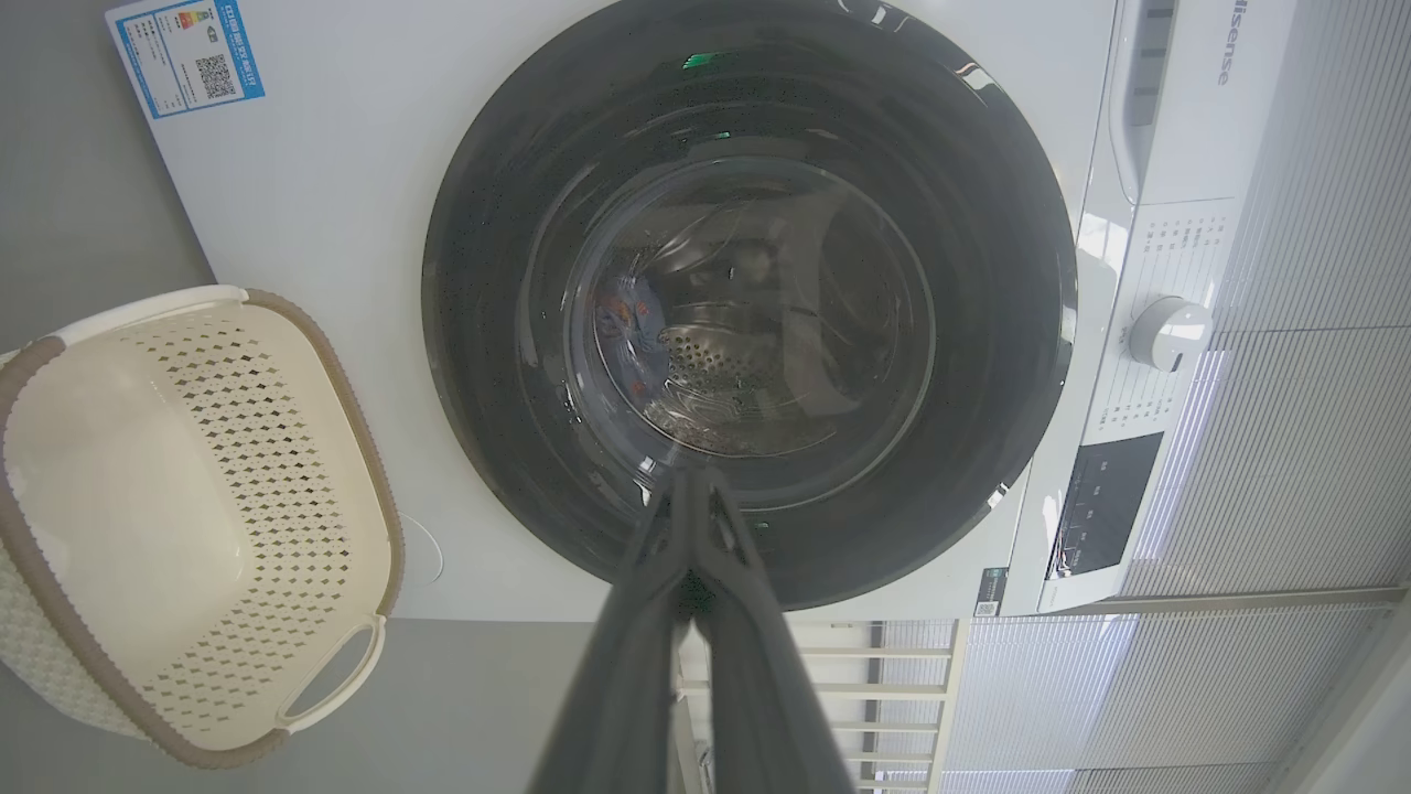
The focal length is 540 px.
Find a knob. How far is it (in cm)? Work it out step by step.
Location: (1169, 332)
Opposite edges: (1156, 367), (1184, 299)
Apparent span = √((1184 − 1156)² + (367 − 299)²) = 74 px
Actual span ≈ 5.4 cm
Distance = focal length × actual span ÷ apparent span = 540 × 5.4 ÷ 74 = 39.4 cm
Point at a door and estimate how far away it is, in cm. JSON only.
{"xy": [992, 332], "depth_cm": 38.4}
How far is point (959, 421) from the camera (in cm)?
42.1
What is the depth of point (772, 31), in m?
0.308
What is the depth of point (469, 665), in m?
0.836
